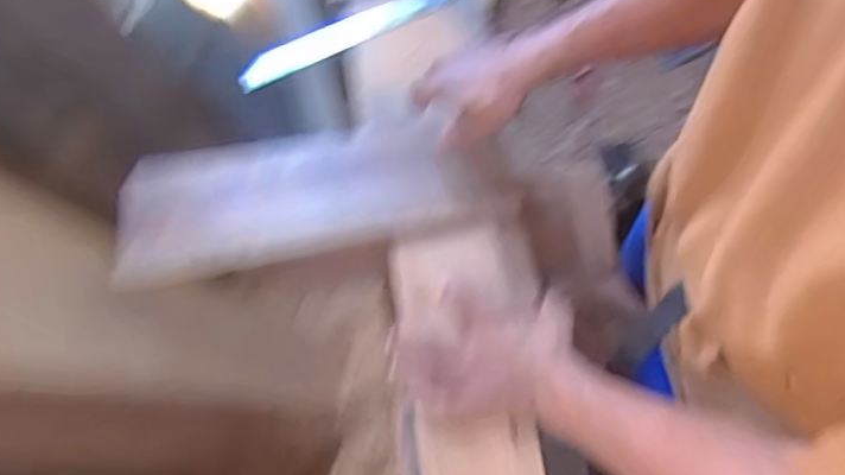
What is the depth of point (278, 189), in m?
0.675
